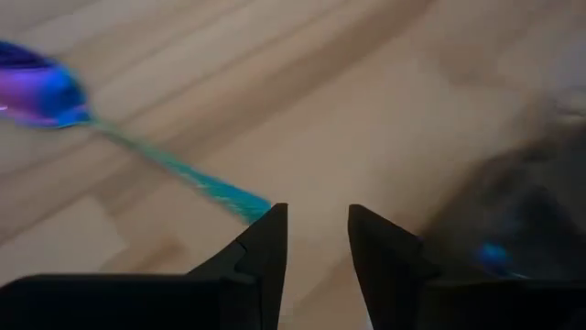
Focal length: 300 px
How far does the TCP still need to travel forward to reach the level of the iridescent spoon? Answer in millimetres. 82
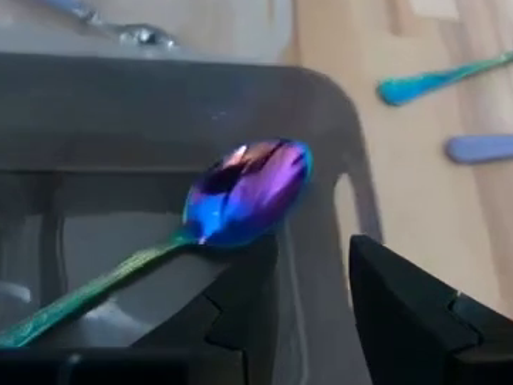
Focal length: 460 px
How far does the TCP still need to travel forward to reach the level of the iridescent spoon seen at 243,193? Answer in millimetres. 94
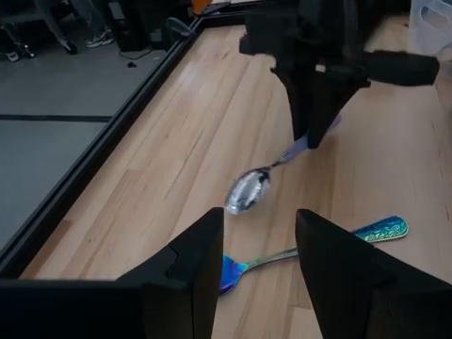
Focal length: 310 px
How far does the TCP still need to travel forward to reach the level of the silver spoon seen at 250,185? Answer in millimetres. 158
